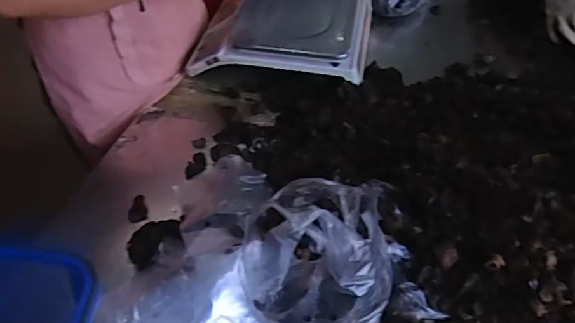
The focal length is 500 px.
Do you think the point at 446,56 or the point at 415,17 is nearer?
the point at 446,56

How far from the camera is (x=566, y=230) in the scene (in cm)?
58.1

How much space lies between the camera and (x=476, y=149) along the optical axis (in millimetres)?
719

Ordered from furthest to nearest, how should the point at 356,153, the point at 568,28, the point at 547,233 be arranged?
1. the point at 568,28
2. the point at 356,153
3. the point at 547,233

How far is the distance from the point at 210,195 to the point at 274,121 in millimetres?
234

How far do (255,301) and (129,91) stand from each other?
0.495m

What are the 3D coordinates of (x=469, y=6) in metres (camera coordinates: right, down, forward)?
(0.448, -0.384, 1.201)

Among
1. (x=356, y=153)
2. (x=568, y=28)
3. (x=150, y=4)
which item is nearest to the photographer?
(x=356, y=153)

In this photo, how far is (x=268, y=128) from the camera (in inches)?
34.87

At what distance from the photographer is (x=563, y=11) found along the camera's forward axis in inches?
39.14

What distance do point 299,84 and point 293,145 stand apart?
0.597 feet

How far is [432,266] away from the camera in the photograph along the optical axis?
61.4 cm

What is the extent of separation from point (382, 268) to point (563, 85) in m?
0.692

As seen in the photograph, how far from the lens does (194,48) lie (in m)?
1.041

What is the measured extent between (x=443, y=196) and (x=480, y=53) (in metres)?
0.529

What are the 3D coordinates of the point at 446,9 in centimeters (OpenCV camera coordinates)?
(39.9, -38.1, 121.9)

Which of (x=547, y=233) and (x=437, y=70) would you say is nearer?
(x=547, y=233)

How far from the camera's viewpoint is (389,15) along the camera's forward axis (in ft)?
3.705

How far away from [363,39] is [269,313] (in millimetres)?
625

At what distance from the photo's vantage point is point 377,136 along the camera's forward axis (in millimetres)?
785

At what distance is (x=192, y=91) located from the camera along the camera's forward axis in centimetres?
98.2

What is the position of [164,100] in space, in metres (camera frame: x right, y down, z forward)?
(-0.238, -0.119, 0.978)

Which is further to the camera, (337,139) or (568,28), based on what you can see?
(568,28)
